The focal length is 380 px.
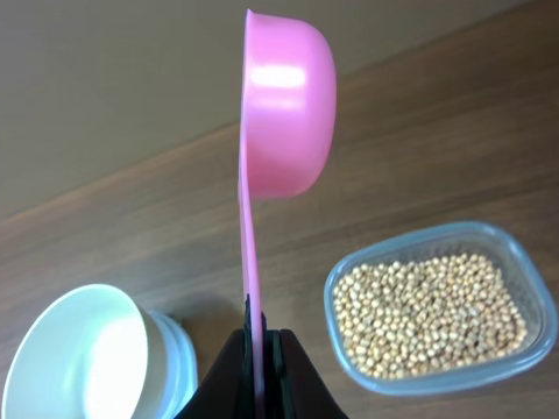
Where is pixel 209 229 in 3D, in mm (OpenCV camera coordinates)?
(-93, 27, 493)

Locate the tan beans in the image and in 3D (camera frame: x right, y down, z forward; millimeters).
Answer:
[431,307], at (127, 82, 320)

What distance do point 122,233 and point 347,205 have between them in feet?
1.072

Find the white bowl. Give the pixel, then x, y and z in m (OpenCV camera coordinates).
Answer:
[82,355], at (-0.221, 0.163, 0.411)

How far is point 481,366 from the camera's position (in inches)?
10.72

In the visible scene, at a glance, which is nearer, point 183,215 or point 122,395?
point 122,395

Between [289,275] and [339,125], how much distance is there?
0.696 ft

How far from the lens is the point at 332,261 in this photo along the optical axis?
0.417 m

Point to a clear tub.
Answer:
[531,338]

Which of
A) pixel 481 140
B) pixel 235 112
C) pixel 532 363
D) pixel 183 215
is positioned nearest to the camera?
pixel 532 363

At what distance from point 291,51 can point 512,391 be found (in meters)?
0.337

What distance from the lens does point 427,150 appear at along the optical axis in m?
0.441

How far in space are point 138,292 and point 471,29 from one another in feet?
1.828

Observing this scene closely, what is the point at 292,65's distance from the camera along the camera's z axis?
11.1cm

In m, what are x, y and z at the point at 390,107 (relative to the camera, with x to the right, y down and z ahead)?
(0.142, -0.130, 0.487)

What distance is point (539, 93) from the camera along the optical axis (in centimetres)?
42.8

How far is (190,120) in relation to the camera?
0.552 meters

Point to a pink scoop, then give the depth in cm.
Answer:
[285,105], 11.1 cm

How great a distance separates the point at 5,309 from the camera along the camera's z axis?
0.556 meters

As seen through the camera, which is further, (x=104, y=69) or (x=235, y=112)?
(x=235, y=112)

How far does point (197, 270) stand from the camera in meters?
0.470
